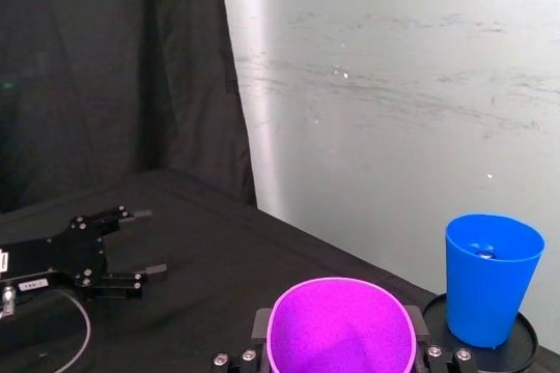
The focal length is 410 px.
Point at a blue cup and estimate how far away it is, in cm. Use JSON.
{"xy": [490, 274], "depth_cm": 25.8}
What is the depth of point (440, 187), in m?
0.778
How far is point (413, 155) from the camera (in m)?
0.795
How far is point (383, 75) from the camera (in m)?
0.782
